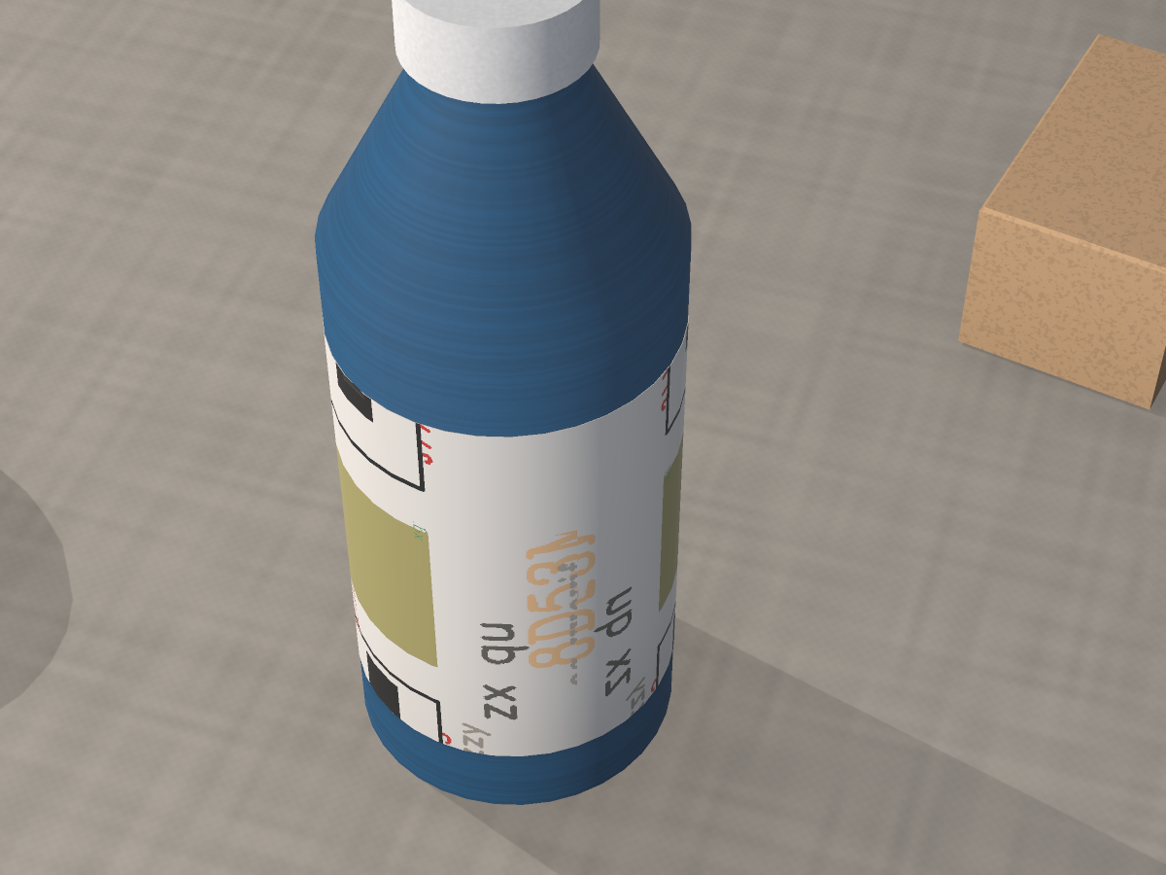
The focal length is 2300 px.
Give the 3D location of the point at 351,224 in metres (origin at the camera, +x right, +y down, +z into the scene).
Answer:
(-0.035, -0.032, 0.348)

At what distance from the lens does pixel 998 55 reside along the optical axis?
1.911 feet

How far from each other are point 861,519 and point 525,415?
5.51 inches

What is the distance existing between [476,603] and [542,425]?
0.043 m

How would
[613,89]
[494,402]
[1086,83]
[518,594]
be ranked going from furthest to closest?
[613,89]
[1086,83]
[518,594]
[494,402]

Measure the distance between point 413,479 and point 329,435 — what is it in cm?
12.7

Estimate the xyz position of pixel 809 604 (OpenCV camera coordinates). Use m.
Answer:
(0.045, 0.033, 0.456)

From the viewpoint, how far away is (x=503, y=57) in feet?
1.049

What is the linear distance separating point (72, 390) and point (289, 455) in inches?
2.07

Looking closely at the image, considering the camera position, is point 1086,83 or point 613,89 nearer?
point 1086,83

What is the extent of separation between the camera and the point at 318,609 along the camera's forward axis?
45.5 centimetres

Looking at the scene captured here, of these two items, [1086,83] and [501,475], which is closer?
[501,475]

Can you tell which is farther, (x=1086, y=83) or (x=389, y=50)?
(x=389, y=50)

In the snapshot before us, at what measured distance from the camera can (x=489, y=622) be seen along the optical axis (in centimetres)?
38.5

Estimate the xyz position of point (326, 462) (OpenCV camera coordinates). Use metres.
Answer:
(-0.054, 0.005, 0.483)

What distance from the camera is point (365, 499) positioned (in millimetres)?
380

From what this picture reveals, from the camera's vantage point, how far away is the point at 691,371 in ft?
1.647

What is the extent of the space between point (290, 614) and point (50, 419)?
7.8cm

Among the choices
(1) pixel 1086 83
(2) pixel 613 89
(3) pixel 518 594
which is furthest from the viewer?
(2) pixel 613 89

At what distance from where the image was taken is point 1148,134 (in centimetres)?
49.7

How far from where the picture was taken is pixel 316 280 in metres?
0.523

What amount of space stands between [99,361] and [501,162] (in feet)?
0.649

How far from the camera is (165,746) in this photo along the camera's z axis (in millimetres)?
431
